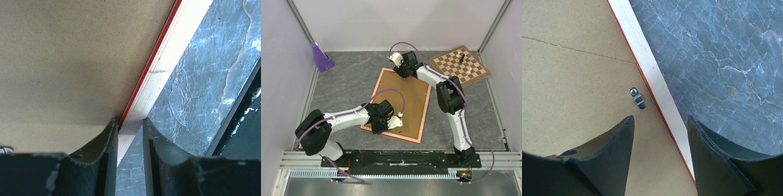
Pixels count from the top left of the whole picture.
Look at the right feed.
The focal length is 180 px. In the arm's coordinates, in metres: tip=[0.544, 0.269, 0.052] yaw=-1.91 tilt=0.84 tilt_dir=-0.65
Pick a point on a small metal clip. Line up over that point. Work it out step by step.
Small metal clip: pixel (638, 98)
Where the gripper would land: (651, 113)
Offset right in the picture ≈ -0.014 m
Offset up in the picture ≈ 0.016 m
Picture right, in the arm's axes = (cos(yaw), sin(yaw)) = (cos(-1.91), sin(-1.91)) = (-0.333, -0.943)
Picture up, in the arm's axes = (-sin(yaw), cos(yaw)) = (0.943, -0.333)
Move = offset right × picture right + offset up × picture up = -0.014 × (-0.333, -0.943) + 0.016 × (0.943, -0.333) = (0.020, 0.008) m
New position = tip + move = (0.544, 0.269) + (0.020, 0.008) = (0.564, 0.277) m
Length of the move = √(0.020² + 0.008²) = 0.022 m
Lined up before moving (within 0.02 m)? 0.022 ≥ 0.02, so no
